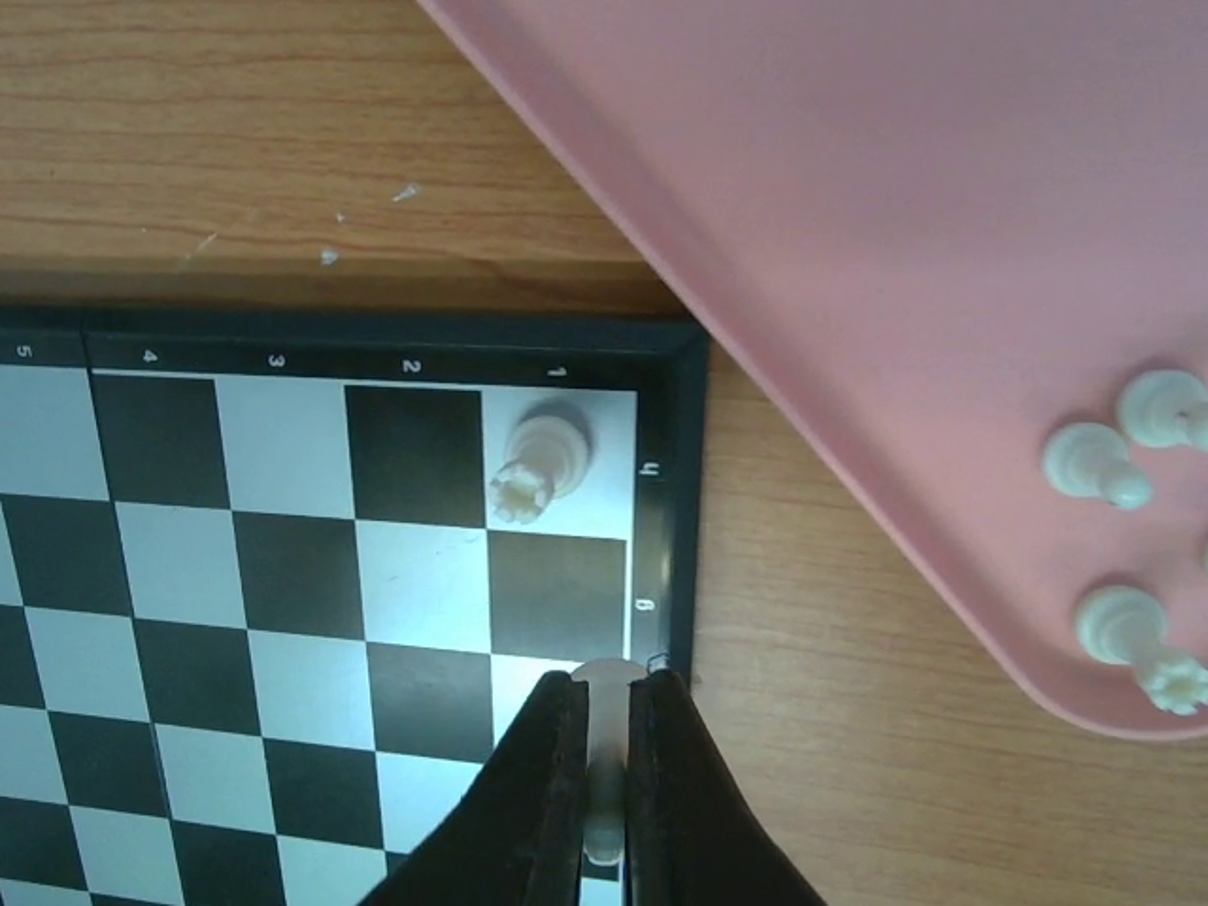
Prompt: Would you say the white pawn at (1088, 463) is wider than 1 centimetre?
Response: Yes

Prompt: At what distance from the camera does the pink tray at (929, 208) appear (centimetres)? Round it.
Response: 15 centimetres

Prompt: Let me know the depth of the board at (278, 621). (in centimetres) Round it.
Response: 18 centimetres

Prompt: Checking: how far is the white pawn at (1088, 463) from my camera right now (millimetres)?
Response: 150 millimetres

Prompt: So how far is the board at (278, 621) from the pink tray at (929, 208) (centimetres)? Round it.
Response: 17 centimetres

